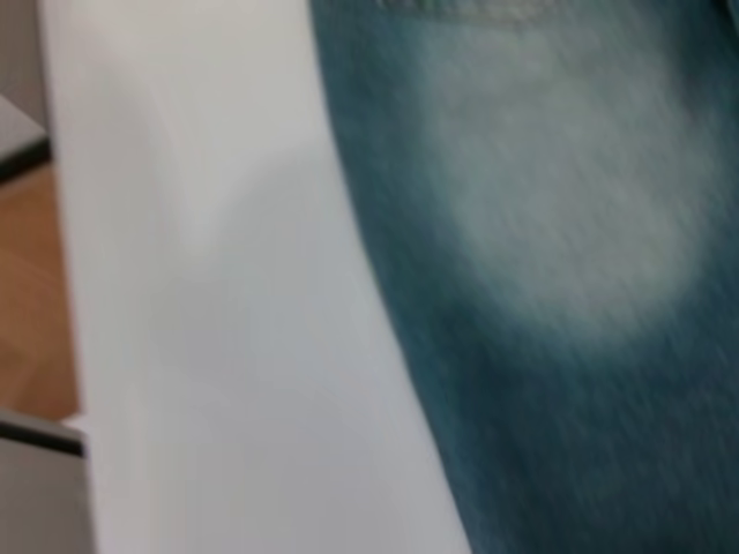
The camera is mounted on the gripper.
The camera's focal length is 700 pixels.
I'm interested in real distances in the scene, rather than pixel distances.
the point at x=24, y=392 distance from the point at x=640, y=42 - 119.0 centimetres
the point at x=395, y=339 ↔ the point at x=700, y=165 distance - 11.2 centimetres
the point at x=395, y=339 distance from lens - 23.6 centimetres
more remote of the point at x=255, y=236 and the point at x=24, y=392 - the point at x=24, y=392
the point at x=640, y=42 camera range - 24.5 centimetres
